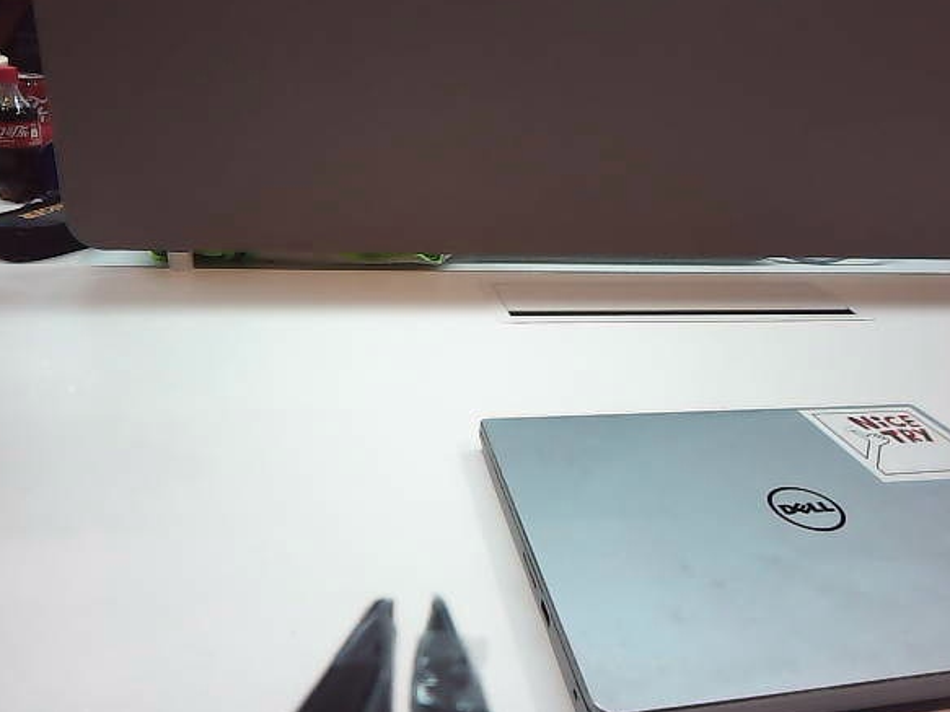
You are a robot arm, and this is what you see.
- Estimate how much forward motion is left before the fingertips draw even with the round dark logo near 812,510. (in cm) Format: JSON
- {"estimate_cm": 24.8}
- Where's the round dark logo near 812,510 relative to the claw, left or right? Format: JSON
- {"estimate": "right"}
